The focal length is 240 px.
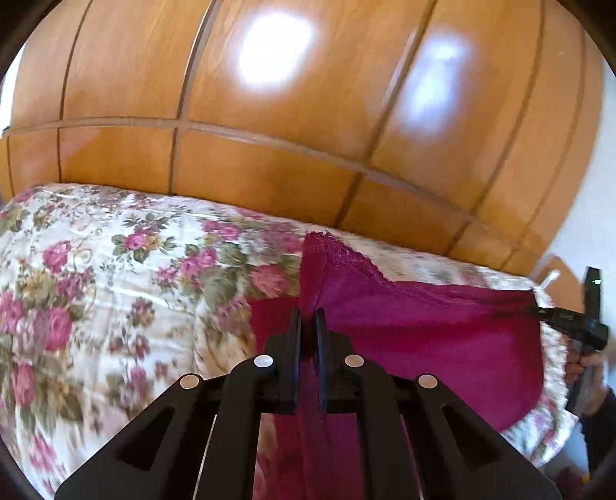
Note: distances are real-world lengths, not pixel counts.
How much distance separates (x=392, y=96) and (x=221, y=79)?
335 mm

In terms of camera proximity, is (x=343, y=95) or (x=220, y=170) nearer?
(x=343, y=95)

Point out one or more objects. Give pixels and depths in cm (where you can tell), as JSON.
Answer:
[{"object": "tall wooden wardrobe", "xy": [270, 162], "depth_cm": 44.7}, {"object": "white wall", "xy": [593, 231]}, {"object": "magenta garment", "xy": [431, 331]}, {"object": "floral bedspread", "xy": [96, 277]}]

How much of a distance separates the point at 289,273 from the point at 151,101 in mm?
440

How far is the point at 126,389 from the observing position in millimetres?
144

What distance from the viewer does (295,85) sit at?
0.355 meters

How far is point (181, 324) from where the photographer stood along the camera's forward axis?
22.8cm

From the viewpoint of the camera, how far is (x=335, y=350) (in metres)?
0.082

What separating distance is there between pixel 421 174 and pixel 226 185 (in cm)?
44.3

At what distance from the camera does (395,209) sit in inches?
21.56

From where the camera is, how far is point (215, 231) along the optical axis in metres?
0.353

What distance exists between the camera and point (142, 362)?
0.174 metres

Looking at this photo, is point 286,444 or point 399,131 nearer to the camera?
point 286,444

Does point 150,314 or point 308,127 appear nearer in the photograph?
point 150,314

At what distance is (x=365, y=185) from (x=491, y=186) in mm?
412

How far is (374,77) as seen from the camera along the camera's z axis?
0.349 meters

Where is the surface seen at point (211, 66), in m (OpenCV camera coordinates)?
(-0.178, -0.352, 0.305)

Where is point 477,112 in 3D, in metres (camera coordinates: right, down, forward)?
(0.414, -0.352, 0.383)
